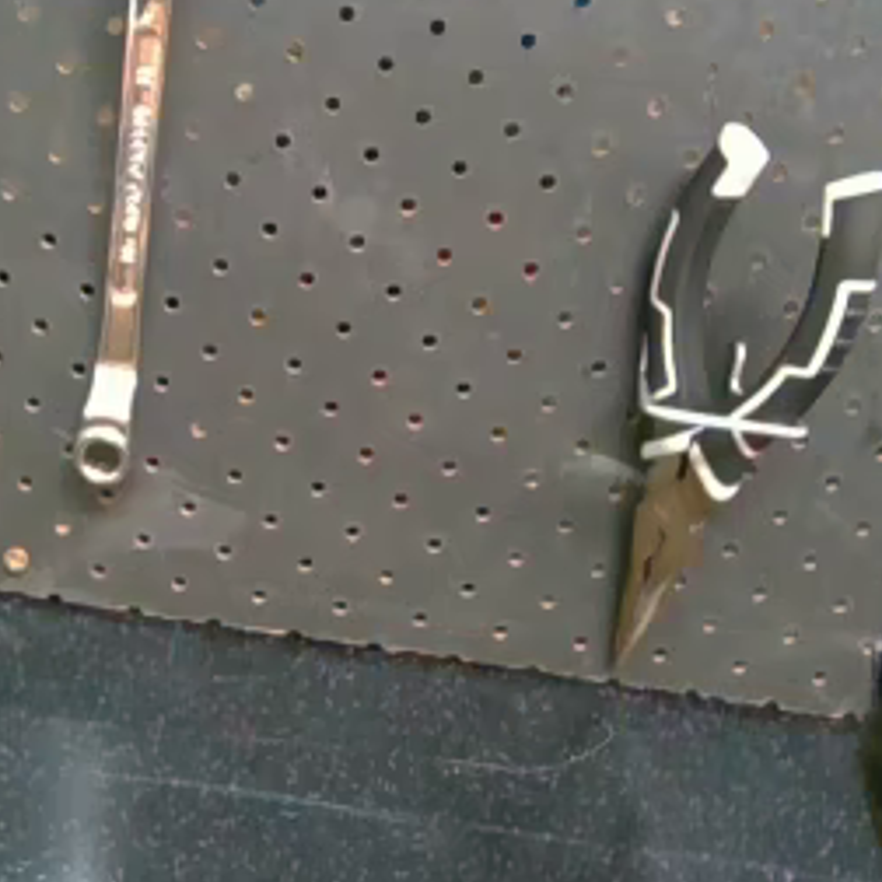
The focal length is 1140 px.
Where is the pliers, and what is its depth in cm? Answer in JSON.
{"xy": [687, 404], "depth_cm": 32.5}
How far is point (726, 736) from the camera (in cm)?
35.4
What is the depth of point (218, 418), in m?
0.349
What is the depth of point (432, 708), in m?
0.348
